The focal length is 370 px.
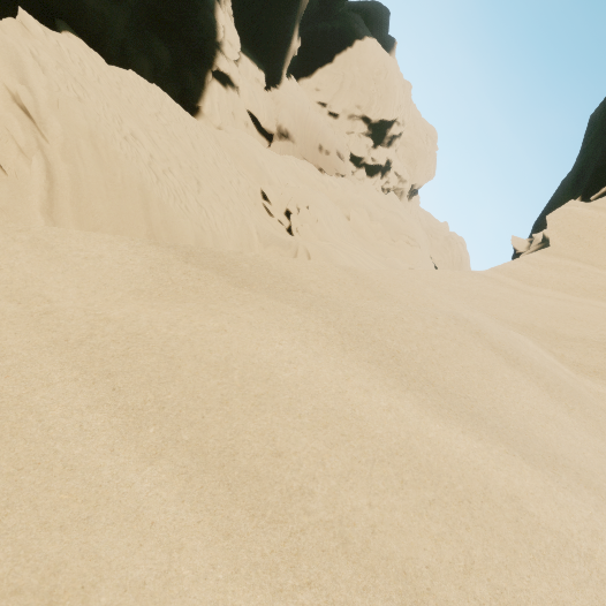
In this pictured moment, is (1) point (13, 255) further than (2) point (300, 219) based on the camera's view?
No

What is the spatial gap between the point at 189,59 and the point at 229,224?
17.4 metres

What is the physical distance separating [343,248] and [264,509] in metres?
15.2

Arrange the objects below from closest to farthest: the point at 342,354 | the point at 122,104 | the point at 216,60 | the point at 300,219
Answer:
the point at 342,354
the point at 122,104
the point at 300,219
the point at 216,60

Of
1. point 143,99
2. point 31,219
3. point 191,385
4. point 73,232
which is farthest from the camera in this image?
point 143,99

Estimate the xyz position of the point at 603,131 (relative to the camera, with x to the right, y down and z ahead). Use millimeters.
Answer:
(14271, -8166, 17220)

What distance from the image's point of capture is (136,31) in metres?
18.9

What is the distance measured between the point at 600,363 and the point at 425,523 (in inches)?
86.3

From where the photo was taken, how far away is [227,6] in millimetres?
25611

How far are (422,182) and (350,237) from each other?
6481 cm

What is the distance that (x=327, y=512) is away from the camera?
1121mm

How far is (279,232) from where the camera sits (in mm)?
14886

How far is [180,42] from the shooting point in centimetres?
2139

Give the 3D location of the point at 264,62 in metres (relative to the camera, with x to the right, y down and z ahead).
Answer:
(-3.72, -23.20, 34.34)

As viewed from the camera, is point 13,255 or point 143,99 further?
point 143,99

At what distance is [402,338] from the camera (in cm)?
185

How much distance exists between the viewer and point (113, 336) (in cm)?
140

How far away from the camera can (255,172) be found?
1858cm

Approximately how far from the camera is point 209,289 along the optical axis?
1.81m

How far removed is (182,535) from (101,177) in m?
9.25

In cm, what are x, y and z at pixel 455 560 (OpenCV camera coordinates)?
(46, 77, 115)

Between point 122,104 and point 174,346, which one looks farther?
point 122,104

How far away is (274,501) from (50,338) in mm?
1003
